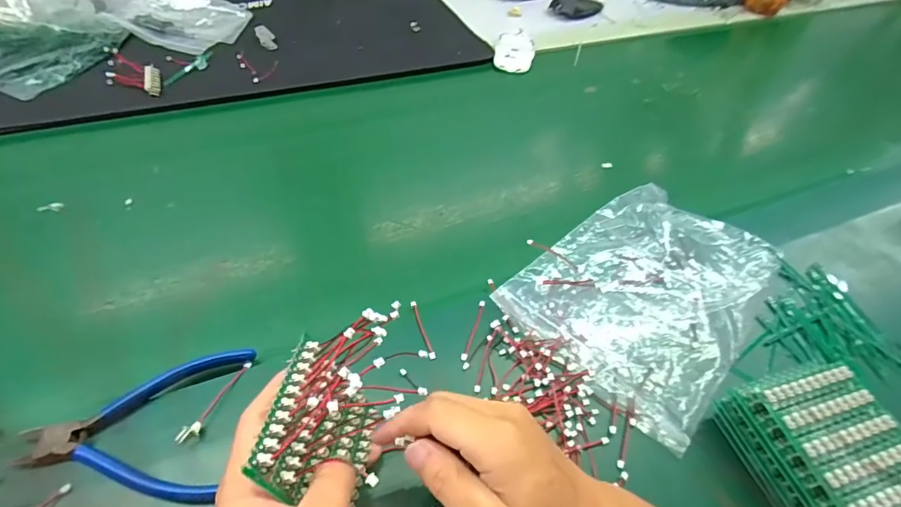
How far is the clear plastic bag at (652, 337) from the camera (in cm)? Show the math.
Endpoints: (498, 287), (689, 446)
True size ≈ 22.1 cm
Size in pixels = √((689 - 498)² + (446 - 287)²) = 249 px
Focal length ≈ 470 px
Depth = focal length · true size / size in pixels = 470 · 22.1 / 249 = 41.7 cm
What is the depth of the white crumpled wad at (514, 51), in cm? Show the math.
Endpoints: (517, 28), (517, 73)
True size ≈ 6.8 cm
Size in pixels = 73 - 28 = 45 px
Depth = focal length · true size / size in pixels = 470 · 6.8 / 45 = 71.0 cm
